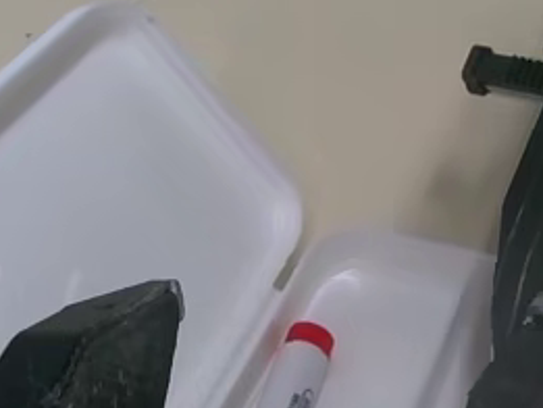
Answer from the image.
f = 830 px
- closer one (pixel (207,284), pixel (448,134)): pixel (207,284)
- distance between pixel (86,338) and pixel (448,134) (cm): 23.9
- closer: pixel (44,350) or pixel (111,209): pixel (44,350)
